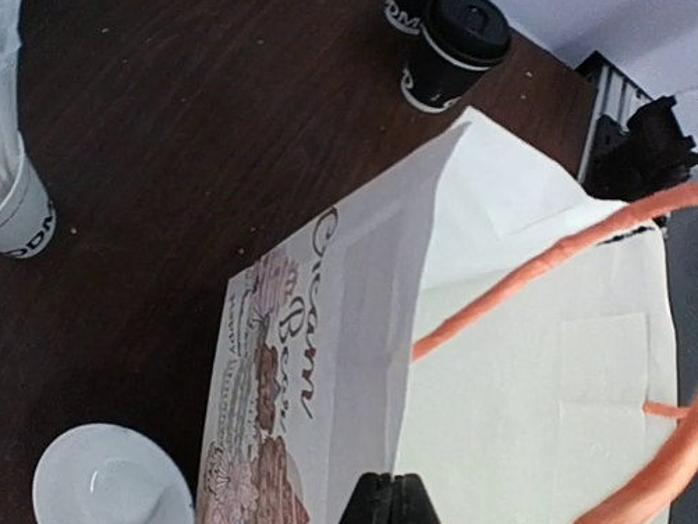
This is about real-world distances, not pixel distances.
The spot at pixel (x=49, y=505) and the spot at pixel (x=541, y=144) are fifty-nine centimetres apart.
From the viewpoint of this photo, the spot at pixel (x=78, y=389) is thirty-three centimetres away.
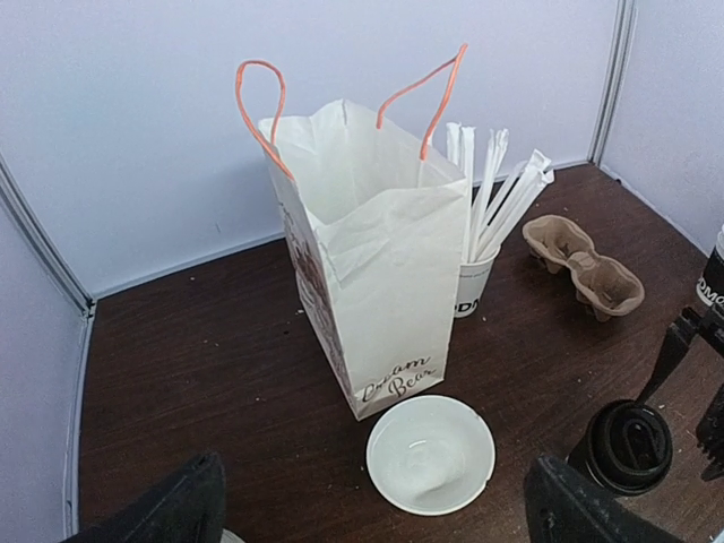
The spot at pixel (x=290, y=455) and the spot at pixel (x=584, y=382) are thirty-six centimetres apart.
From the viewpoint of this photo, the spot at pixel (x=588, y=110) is seventy-two centimetres away.
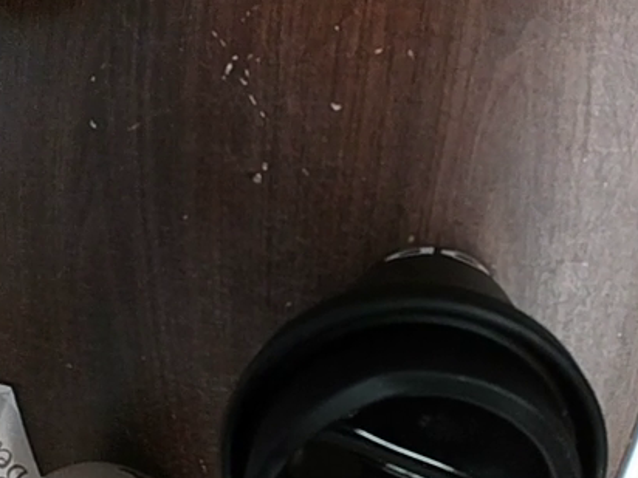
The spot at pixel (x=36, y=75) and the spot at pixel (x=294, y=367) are twenty-three centimetres apart.
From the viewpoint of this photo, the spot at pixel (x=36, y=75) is twenty-four centimetres away.
